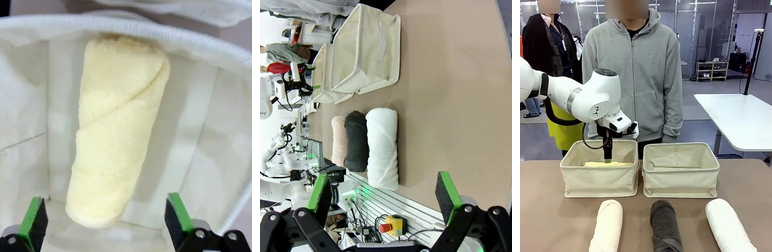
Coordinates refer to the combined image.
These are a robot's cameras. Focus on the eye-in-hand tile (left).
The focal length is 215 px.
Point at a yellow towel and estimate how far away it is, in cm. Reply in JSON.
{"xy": [115, 125], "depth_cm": 19.1}
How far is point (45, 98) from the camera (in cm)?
25.2
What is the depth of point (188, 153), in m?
0.251
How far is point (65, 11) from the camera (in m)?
0.207
